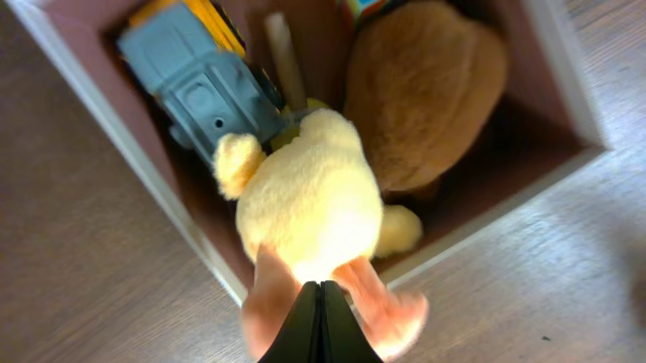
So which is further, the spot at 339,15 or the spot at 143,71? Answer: spot at 339,15
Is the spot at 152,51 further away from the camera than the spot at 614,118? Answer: no
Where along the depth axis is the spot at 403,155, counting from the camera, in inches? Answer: 6.3
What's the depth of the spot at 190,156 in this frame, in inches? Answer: 8.1
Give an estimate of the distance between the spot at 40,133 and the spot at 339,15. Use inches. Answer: 8.7
